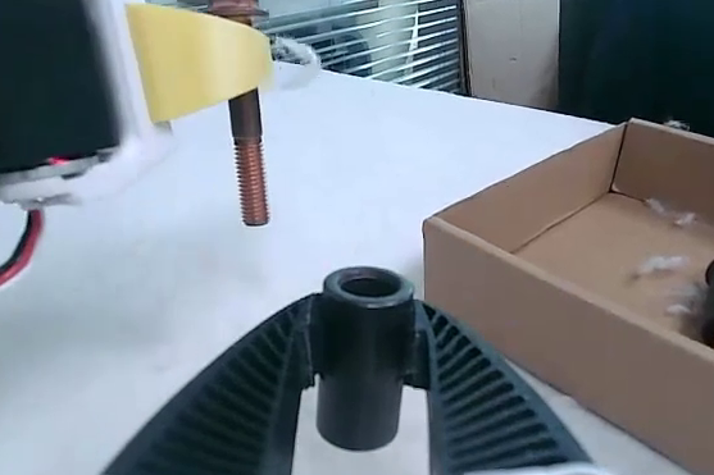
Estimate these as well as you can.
Query: how wide the black sleeve seen at (359, 360) is in cm?
Result: 2.1 centimetres.
Query: Which lies at a shorter distance from the camera: the copper bolt seen at (250, 167) or the black sleeve seen at (359, 360)?
Options: the copper bolt | the black sleeve
Result: the black sleeve
Query: How long is it, the black sleeve seen at (359, 360)?
Options: 4.0 centimetres | 1.2 centimetres | 2.2 centimetres
Result: 4.0 centimetres
